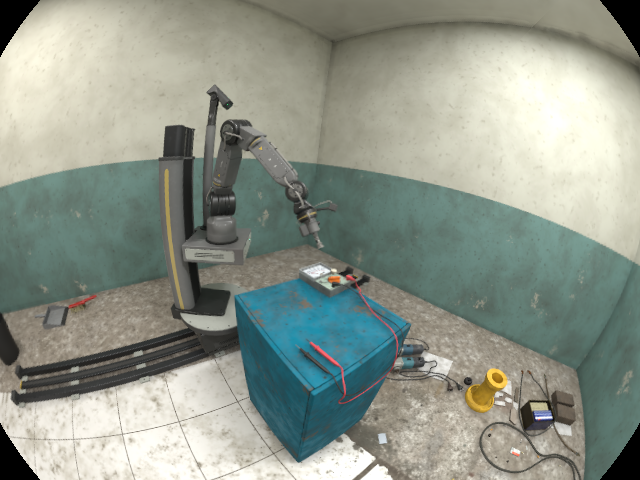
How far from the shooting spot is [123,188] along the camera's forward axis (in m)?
1.159

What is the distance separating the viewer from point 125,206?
120.9 cm

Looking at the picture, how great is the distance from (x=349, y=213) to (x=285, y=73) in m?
1.604

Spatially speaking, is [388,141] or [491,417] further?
[388,141]

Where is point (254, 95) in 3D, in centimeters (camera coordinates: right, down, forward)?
(-59.2, -130.5, 165.4)

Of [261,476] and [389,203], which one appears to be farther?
[389,203]

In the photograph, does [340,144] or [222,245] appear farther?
[340,144]

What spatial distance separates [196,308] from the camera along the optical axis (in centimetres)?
98.9

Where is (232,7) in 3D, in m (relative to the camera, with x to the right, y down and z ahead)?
(-0.778, -2.066, 1.074)

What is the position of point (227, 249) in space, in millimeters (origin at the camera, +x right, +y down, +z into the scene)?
(-394, 40, 890)

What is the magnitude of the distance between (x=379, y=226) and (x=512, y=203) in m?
1.209

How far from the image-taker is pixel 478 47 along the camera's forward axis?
38.27 inches

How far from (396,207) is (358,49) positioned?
1782mm

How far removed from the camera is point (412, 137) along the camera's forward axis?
1636mm

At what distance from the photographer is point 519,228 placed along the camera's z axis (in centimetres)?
114.7

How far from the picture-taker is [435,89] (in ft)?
4.504

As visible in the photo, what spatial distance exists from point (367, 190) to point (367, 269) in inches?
31.02

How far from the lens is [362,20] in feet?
4.552

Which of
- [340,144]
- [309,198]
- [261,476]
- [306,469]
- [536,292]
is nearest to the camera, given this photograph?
[261,476]

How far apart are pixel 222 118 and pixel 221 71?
434 millimetres

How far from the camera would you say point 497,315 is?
4.321 ft

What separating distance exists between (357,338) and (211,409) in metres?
0.801

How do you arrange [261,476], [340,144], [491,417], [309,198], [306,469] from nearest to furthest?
[261,476] < [306,469] < [491,417] < [340,144] < [309,198]
